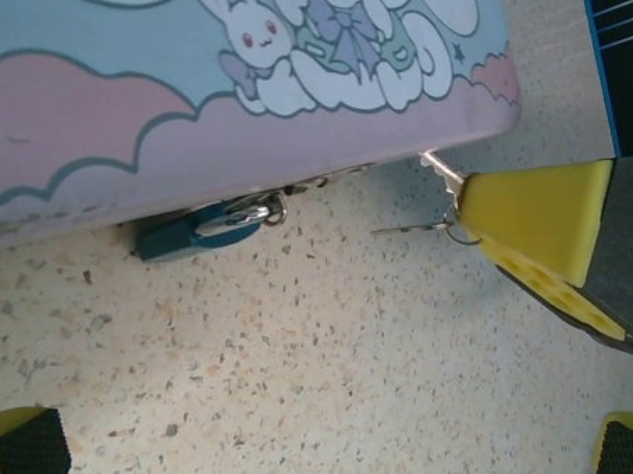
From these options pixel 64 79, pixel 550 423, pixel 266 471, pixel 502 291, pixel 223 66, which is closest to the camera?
pixel 64 79

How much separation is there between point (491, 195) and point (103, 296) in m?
0.11

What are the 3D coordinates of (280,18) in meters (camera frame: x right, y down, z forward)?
(-0.006, -0.037, 0.093)

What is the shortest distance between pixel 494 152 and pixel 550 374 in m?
0.15

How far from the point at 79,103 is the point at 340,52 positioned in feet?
0.18

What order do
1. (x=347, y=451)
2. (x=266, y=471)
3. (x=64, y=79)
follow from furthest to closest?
1. (x=347, y=451)
2. (x=266, y=471)
3. (x=64, y=79)

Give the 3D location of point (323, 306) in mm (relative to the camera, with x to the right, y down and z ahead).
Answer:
(3, 26, 201)

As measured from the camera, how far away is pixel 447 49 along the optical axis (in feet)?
0.45

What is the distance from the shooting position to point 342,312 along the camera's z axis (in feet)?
0.68

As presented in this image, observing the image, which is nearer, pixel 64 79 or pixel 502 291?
pixel 64 79

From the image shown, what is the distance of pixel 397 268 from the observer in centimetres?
23.8

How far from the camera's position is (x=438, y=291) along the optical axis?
0.26m

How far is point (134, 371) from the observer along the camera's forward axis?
0.471 ft

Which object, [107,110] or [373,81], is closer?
[107,110]

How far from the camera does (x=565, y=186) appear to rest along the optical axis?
146 mm

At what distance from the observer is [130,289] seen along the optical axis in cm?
14.6

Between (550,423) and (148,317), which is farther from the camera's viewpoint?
(550,423)

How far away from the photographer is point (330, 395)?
0.646ft

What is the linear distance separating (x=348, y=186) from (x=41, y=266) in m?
0.12

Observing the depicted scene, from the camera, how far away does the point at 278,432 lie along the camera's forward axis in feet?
0.58

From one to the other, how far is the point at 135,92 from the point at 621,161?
0.420ft

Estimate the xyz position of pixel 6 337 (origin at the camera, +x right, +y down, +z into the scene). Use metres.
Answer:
(-0.071, 0.023, 0.122)

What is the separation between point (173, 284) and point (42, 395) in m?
0.04
